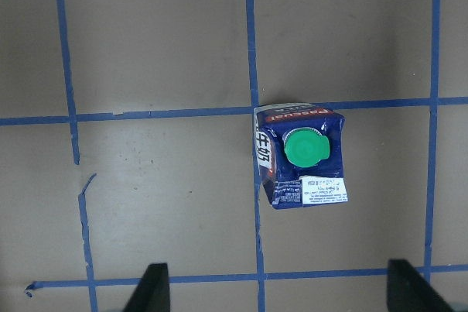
quick check: the tape lines located at (249, 31) left or right of the tool tip
left
how far in front of the tool tip is the tape lines located at (249, 31), along the approach
(in cm)
32.6
On the wrist camera, does the arm need to shift up or down to be pointed dead at the tape lines located at (249, 31)?
up
